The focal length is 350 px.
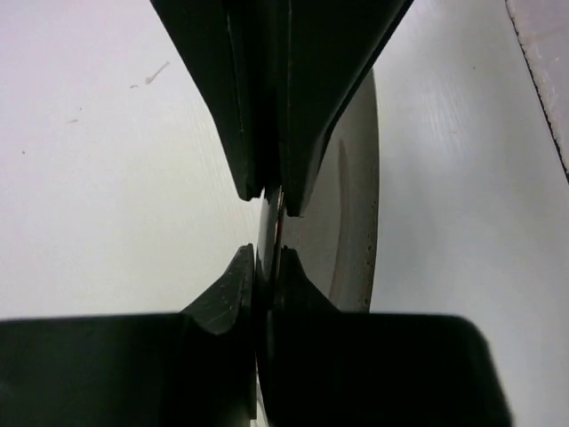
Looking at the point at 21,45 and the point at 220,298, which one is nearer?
the point at 220,298

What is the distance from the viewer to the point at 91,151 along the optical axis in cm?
40.2

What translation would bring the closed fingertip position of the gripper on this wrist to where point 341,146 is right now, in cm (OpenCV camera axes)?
(3.8, -5.8, 5.4)

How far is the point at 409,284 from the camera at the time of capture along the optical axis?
352mm

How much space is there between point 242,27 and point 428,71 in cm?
34.5

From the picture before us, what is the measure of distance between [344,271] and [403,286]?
6.33 inches

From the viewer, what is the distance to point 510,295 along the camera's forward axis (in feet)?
1.11

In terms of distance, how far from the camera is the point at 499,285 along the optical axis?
0.34 meters

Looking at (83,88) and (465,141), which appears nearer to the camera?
(465,141)

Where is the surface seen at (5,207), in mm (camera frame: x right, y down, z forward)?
(-341, -7, 417)

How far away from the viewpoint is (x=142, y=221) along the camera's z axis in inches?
15.46

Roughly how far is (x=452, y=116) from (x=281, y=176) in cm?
31.4

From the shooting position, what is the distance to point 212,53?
0.06 meters

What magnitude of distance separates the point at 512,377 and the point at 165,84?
473 millimetres

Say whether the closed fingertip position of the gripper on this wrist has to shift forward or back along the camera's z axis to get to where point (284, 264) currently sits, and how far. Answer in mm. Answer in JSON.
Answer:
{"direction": "back", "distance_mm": 31}

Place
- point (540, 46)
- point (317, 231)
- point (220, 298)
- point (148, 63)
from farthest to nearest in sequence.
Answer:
point (148, 63) > point (540, 46) > point (317, 231) > point (220, 298)

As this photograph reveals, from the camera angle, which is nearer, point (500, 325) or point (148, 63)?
point (500, 325)

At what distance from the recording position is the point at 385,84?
14.03 inches

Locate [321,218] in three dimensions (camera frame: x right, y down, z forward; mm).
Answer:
(18, 2, 183)

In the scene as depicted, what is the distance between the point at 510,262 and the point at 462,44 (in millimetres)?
223

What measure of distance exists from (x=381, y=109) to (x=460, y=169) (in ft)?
0.32

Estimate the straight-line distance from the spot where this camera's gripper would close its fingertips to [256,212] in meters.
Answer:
0.23

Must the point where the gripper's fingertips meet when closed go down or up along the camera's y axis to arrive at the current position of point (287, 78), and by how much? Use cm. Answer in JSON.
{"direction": "up", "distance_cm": 4.3}

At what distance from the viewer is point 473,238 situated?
34.4cm

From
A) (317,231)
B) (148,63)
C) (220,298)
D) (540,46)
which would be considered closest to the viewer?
(220,298)

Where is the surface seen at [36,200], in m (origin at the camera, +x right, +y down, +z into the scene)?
(-0.299, -0.016, 0.411)

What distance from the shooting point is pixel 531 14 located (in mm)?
335
